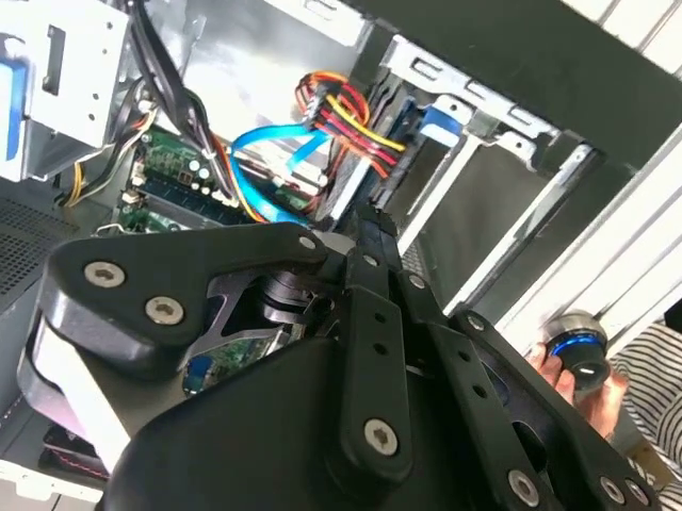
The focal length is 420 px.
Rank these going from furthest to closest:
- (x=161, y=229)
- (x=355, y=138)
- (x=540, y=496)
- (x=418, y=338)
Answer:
(x=161, y=229) > (x=355, y=138) > (x=418, y=338) > (x=540, y=496)

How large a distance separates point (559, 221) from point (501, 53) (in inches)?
3.22

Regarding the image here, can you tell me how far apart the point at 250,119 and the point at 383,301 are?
0.943 feet

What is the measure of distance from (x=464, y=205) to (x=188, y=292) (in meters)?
0.271

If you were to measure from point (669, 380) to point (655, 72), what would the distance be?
0.701 meters

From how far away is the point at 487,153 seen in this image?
0.311m

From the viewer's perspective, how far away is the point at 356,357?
0.250 ft

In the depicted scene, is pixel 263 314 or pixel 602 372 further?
pixel 602 372

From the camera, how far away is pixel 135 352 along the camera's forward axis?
66mm

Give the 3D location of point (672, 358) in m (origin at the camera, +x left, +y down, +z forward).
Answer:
(-0.529, 0.166, 0.661)

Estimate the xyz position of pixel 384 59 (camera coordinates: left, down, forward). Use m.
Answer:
(-0.018, -0.076, 0.165)

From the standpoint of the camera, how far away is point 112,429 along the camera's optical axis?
2.44 inches

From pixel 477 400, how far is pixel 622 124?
0.150 meters

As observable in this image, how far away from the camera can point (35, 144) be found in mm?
206

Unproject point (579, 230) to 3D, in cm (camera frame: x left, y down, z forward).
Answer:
(-11.2, -1.1, 19.6)

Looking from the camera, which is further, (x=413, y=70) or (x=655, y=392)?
(x=655, y=392)

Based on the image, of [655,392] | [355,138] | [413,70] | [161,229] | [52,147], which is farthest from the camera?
[655,392]

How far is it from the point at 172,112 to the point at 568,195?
0.213 m

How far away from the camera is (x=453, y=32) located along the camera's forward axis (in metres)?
0.154

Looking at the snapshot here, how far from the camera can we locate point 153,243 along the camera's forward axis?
0.277 ft

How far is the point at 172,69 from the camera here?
0.701 ft

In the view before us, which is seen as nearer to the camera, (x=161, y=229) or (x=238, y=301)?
(x=238, y=301)

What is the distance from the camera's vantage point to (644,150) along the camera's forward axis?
17.5cm
